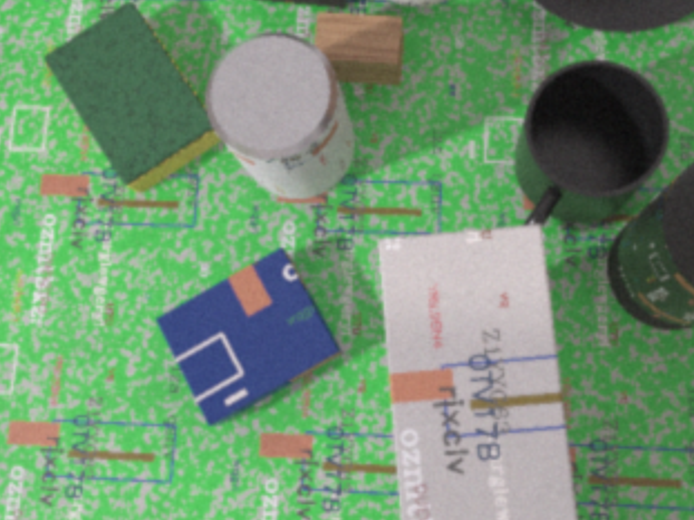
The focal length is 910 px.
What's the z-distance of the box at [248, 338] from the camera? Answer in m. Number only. 0.562
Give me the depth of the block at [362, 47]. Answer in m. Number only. 0.569
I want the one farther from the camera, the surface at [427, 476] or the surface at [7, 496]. surface at [7, 496]
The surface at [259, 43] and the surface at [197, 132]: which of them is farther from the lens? surface at [197, 132]
